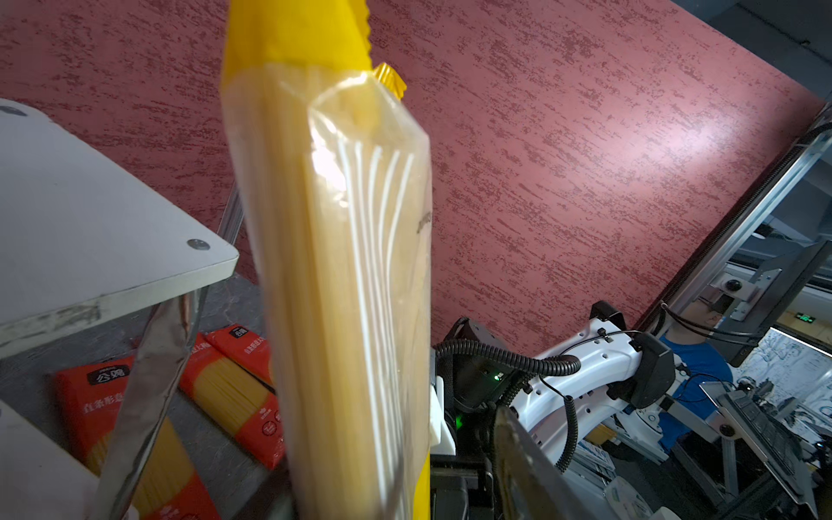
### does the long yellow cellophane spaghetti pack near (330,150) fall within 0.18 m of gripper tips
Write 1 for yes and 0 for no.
1

